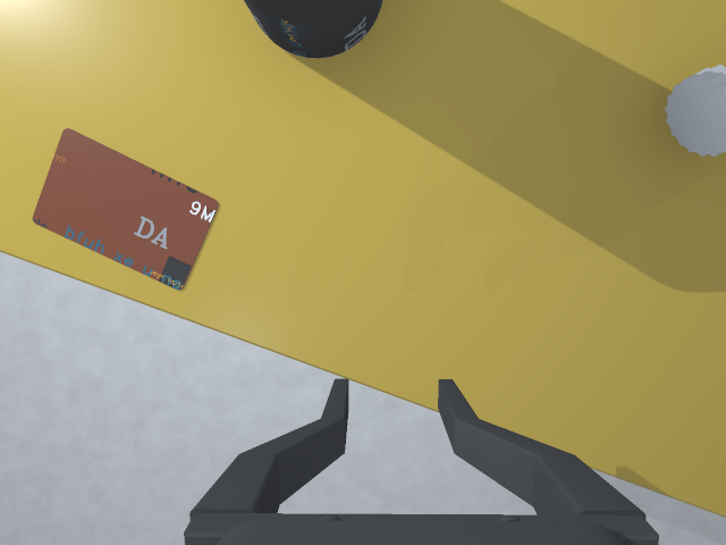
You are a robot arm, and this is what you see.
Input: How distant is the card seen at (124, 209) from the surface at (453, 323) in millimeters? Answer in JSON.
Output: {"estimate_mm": 187}
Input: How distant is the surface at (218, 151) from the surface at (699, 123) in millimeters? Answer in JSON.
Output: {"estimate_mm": 233}
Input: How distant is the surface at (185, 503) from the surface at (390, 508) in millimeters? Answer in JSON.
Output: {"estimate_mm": 635}
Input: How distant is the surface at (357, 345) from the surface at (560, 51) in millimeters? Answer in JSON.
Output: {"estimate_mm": 183}
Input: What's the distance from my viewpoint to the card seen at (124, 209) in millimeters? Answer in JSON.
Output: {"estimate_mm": 212}
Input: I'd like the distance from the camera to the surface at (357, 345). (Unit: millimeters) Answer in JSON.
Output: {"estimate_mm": 225}
